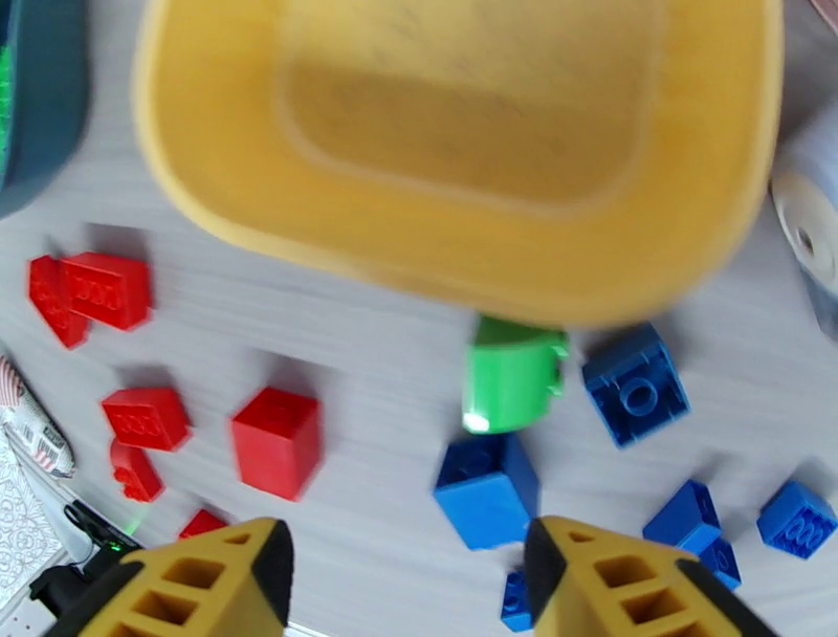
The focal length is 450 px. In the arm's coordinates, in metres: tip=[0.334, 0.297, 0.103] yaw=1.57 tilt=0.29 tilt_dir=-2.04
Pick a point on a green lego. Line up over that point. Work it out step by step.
Green lego: at (513, 379)
Where the gripper would land: (469, 413)
Error right in the picture ≈ 0.013 m
Error up in the picture ≈ 0.013 m
Picture right, in the arm's axes = (cos(yaw), sin(yaw)) = (cos(1.57), sin(1.57)) = (0.001, 1.000)
Picture up, in the arm's axes = (-sin(yaw), cos(yaw)) = (-1.000, 0.001)
Move = error right × picture right + error up × picture up = 0.013 × (0.001, 1.000) + 0.013 × (-1.000, 0.001) = (-0.013, 0.013) m
Goal = tip + move = (0.334, 0.297) + (-0.013, 0.013) = (0.321, 0.310) m
Length of the move = √((-0.013)² + 0.013²) = 0.018 m
Lined up before moving (within 0.02 m)? 0.018 < 0.02, so yes
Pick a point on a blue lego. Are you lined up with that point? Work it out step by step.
Blue lego: at (633, 383)
Where the gripper would land: (469, 413)
Error right in the picture ≈ 0.056 m
Error up in the picture ≈ 0.011 m
Picture right, in the arm's axes = (cos(yaw), sin(yaw)) = (cos(1.57), sin(1.57)) = (0.001, 1.000)
Picture up, in the arm's axes = (-sin(yaw), cos(yaw)) = (-1.000, 0.001)
Move = error right × picture right + error up × picture up = 0.056 × (0.001, 1.000) + 0.011 × (-1.000, 0.001) = (-0.011, 0.056) m
Goal = tip + move = (0.334, 0.297) + (-0.011, 0.056) = (0.323, 0.353) m
Length of the move = √((-0.011)² + 0.056²) = 0.057 m
Lined up (within 0.02 m)? 0.057 ≥ 0.02, so no
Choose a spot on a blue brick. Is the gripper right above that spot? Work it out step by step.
Blue brick: at (487, 483)
Where the gripper would land: (469, 413)
Error right in the picture ≈ 0.008 m
Error up in the picture ≈ -0.030 m
Picture right, in the arm's axes = (cos(yaw), sin(yaw)) = (cos(1.57), sin(1.57)) = (0.001, 1.000)
Picture up, in the arm's axes = (-sin(yaw), cos(yaw)) = (-1.000, 0.001)
Move = error right × picture right + error up × picture up = 0.008 × (0.001, 1.000) + (-0.030) × (-1.000, 0.001) = (0.030, 0.008) m
Goal = tip + move = (0.334, 0.297) + (0.030, 0.008) = (0.364, 0.305) m
Length of the move = √(0.030² + 0.008²) = 0.031 m
Lined up (within 0.02 m)? 0.031 ≥ 0.02, so no
